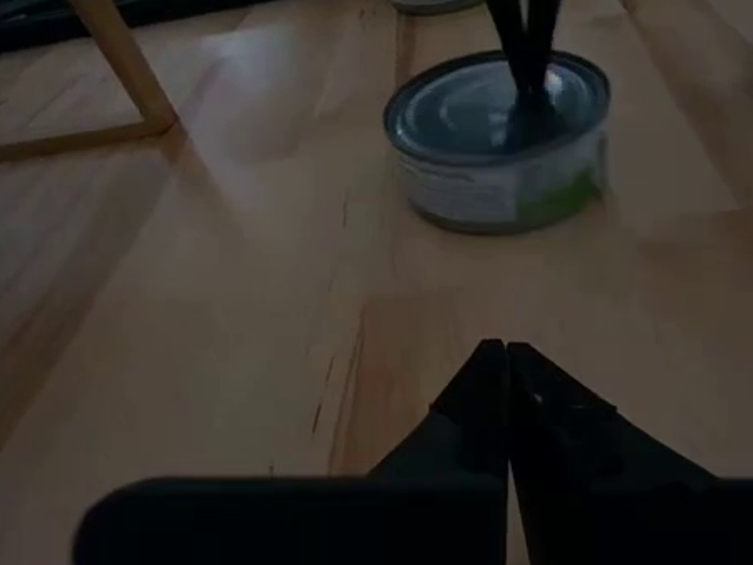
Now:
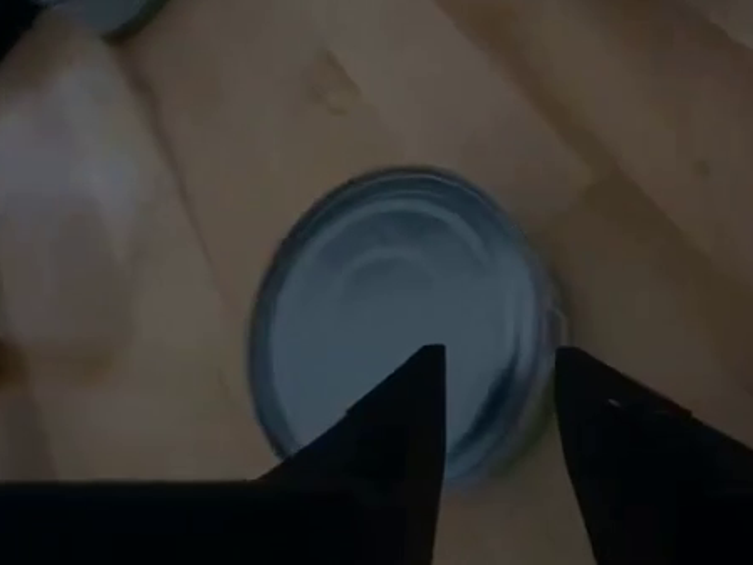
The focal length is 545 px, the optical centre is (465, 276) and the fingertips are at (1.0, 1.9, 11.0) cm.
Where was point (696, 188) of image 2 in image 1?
out of view
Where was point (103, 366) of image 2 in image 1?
[248, 165]
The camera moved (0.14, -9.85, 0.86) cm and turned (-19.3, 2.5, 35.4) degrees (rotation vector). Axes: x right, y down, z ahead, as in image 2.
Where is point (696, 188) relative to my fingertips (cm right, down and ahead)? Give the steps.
Same point in image 1: out of view, so can't triangulate
Estimated depth ≈ 14.0 cm
Right of the camera = (x - centre x) × depth / focal length = (696 - 465) × 14.0 / 545 = 5.9 cm
Down from the camera = (y - centre y) × depth / focal length = (188 - 276) × 14.0 / 545 = -2.3 cm
Offset = (right, down, depth) - fingertips = (5.9, -2.3, 14.0) - (1.0, 1.9, 11.0) = (4.9, -4.2, 3.0) cm
Would closing now pinch that exact spot? no
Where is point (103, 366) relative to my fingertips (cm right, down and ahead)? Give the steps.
Same point in image 1: (248, 165)
Lens distortion: small
Without the rotation = (248, 165) rotated by (19.3, -2.5, -35.4) degrees = (115, 141)
Parallax in y = 141 - 366 = -225 px
Pixels from centre = 141 - 276 = -135 px
Depth = (focal length × move down - pixels from centre × move ahead) / parallax = (545 × (-9.85) - (-135) × 0.86) / (-225) = (-5368.25 - (-116.1)) / (-225) = -5252.15 / (-225) = 23.3 cm
Right of the camera ≈ -15.7 cm
Down from the camera ≈ 3.9 cm
Offset = (right, down, depth) - fingertips = (-15.7, 3.9, 23.3) - (1.0, 1.9, 11.0) = (-16.7, 2.0, 12.3) cm
Would closing now pinch that exact spot? no
